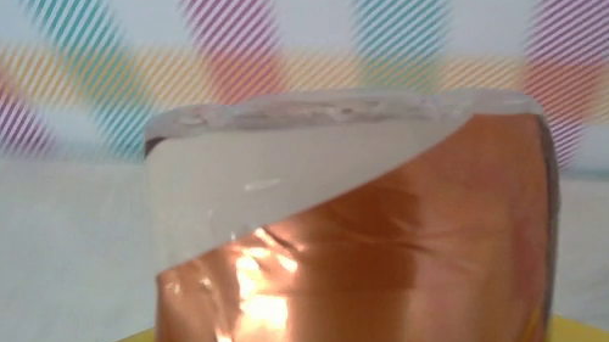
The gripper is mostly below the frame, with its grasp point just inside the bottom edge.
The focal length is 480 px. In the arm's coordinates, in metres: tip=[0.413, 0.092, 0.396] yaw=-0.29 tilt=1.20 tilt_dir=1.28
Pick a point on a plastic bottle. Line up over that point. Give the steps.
Plastic bottle: at (368, 265)
Where the gripper would land: (369, 325)
Error right in the picture ≈ -0.001 m
Error up in the picture ≈ -0.008 m (as if seen from straight overhead; perspective puts the point's pixel above the landing spot)
Picture right, in the arm's axes = (cos(yaw), sin(yaw)) = (cos(-0.29), sin(-0.29)) = (0.958, -0.286)
Picture up, in the arm's axes = (-sin(yaw), cos(yaw)) = (0.286, 0.958)
Move = error right · picture right + error up · picture up = -0.001 · (0.958, -0.286) + (-0.008) · (0.286, 0.958) = (-0.003, -0.007) m
New position = tip + move = (0.413, 0.092) + (-0.003, -0.007) = (0.410, 0.085) m
Length of the move = √((-0.003)² + (-0.007)²) = 0.008 m
Already lined up (within 0.02 m)? 0.008 < 0.02, so yes
